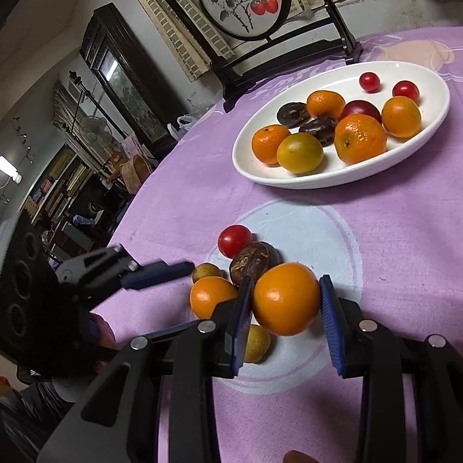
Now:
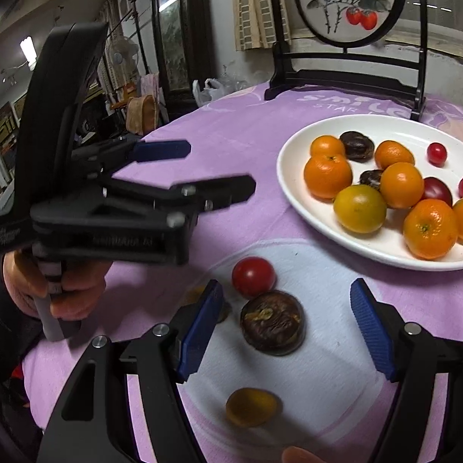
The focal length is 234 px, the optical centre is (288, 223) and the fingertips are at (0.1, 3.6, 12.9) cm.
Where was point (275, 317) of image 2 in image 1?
[249, 260]
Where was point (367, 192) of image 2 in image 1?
[298, 137]
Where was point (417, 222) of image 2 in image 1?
[340, 141]
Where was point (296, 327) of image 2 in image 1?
[265, 261]
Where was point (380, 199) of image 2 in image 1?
[312, 138]
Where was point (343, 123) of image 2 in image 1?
[280, 100]
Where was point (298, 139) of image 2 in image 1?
[248, 129]
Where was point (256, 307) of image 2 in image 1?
[236, 260]
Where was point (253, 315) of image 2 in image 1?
[235, 266]
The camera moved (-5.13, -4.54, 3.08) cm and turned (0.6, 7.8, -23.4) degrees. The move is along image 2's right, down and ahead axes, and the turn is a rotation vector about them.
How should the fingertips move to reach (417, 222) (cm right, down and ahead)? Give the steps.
Same point in image 1: (340, 141)
Lens distortion: too large to triangulate
Depth: about 14.6 cm
Right of the camera: about 9.0 cm
Down from the camera: about 0.0 cm
From the fingertips = (right, down, depth) - fingertips = (9.0, 0.0, 14.6) - (0.1, 3.6, 12.9) = (8.9, -3.6, 1.7) cm
Between the fingers? no
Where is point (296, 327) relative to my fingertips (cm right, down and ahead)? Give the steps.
Same point in image 1: (265, 261)
Lens distortion: too large to triangulate
Depth: about 12.7 cm
Right of the camera: about 0.5 cm
Down from the camera: about 6.1 cm
From the fingertips = (right, down, depth) - fingertips = (0.5, 6.1, 12.7) - (0.1, 3.6, 12.9) = (0.4, 2.5, -0.2) cm
Between the fingers? no
